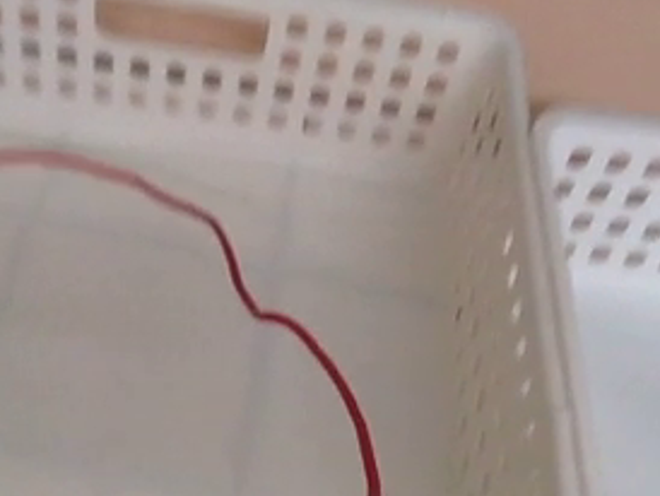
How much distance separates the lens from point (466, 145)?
391 millimetres

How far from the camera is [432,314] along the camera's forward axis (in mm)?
381

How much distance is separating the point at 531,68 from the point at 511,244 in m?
0.130

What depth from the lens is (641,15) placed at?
1.331 ft

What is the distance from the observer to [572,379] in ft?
0.908

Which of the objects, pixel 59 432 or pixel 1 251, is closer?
pixel 59 432

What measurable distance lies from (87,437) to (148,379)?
31 mm

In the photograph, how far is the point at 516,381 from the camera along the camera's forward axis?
11.78 inches

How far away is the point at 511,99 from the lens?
35.3 cm

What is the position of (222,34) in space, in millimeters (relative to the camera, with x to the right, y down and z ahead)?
(-43, -84, 381)

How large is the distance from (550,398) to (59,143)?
9.12 inches

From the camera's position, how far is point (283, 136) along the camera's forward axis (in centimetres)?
40.9

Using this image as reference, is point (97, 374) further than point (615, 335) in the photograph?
No

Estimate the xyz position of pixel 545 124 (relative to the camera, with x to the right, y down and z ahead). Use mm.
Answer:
(74, -43, 344)

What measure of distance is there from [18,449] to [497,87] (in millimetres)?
219

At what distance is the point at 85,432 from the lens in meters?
0.319

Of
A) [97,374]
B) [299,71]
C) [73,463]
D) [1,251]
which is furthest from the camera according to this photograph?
[299,71]
